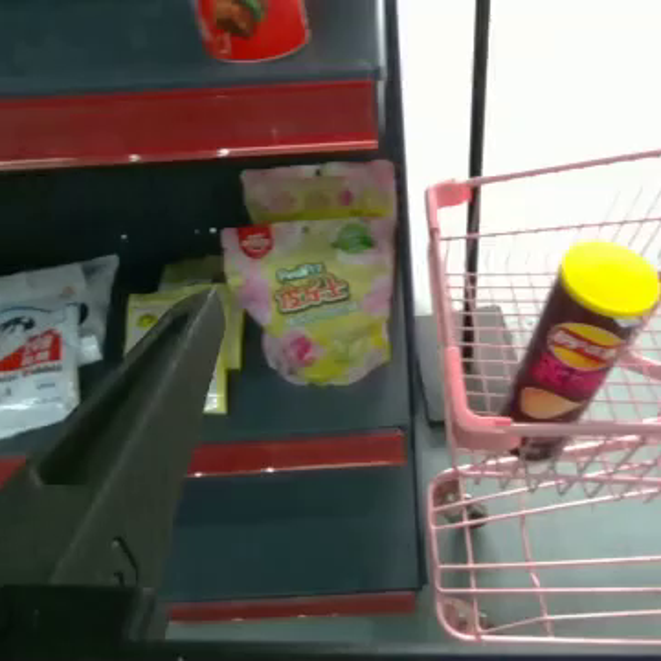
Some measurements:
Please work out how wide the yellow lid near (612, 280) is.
6.5 cm

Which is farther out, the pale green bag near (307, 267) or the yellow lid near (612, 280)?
the pale green bag

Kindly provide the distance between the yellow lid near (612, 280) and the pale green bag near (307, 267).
33.0 cm

